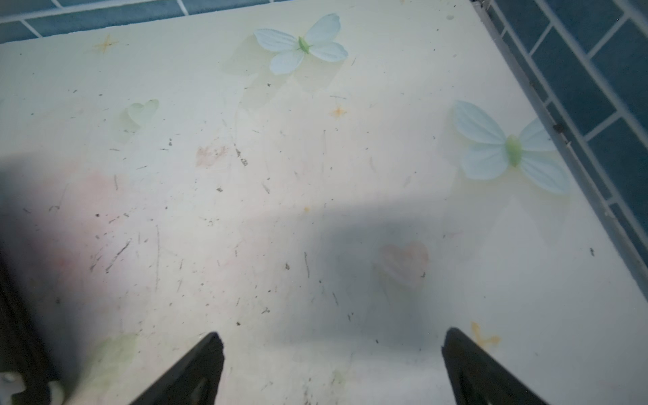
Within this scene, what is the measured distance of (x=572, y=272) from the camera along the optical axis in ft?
0.541

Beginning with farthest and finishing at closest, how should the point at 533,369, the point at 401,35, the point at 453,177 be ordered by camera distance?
the point at 401,35, the point at 453,177, the point at 533,369

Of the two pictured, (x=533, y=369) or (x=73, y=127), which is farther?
(x=73, y=127)

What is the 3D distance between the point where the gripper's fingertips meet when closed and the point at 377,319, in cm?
7.6

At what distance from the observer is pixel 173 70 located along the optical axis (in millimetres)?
264

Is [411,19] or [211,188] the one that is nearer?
[211,188]

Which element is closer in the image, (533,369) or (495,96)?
(533,369)

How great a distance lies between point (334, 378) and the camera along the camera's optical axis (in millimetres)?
147

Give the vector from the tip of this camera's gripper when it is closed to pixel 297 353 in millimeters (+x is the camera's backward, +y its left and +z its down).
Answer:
(-59, 22, 42)

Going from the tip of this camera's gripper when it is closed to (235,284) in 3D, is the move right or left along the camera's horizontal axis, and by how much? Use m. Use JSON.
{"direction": "left", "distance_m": 0.071}

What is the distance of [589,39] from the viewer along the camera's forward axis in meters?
0.207

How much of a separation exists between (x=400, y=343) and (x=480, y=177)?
0.144 meters

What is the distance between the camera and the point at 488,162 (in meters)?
0.201

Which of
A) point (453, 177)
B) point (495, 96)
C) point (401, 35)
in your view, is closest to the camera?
point (453, 177)

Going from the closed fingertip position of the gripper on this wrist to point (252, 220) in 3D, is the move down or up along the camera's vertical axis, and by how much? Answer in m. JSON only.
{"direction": "up", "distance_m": 0.039}

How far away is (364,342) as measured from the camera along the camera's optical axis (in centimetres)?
15.4

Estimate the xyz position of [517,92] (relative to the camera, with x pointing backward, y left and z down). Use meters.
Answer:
(-0.233, -0.200, -0.108)

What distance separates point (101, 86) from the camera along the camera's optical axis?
261mm

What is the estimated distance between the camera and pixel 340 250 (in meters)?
0.178

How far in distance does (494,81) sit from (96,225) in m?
0.402

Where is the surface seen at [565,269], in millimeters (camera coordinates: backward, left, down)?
(-166, -177, 43)

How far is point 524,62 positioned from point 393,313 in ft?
0.952

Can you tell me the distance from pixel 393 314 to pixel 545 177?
0.173 meters

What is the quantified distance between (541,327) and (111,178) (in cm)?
36.4

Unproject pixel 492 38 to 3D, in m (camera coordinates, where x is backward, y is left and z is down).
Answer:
(-0.265, -0.198, -0.182)

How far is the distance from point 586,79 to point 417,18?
180 millimetres

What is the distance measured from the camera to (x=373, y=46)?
0.864 ft
